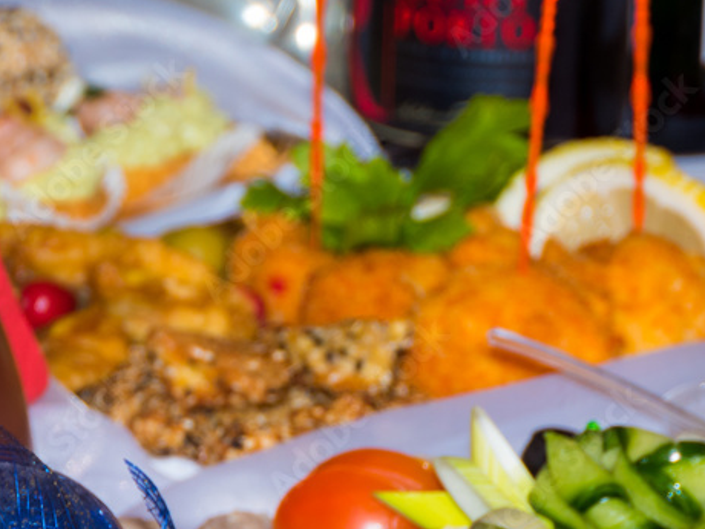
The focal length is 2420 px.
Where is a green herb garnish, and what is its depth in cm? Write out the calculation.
Location: (400, 193)
Opposite edges: (247, 209), (526, 144)
Size in the image = √((526 - 247)² + (209 - 144)²) = 286 px
Physical size ≈ 11.9 cm
Distance = focal length · physical size / size in the image = 2420 · 11.9 / 286 = 100.7 cm
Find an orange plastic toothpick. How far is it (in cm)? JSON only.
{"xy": [538, 108], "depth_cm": 91.0}
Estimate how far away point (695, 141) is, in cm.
113.1
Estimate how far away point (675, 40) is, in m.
1.05
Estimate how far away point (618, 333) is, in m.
0.93
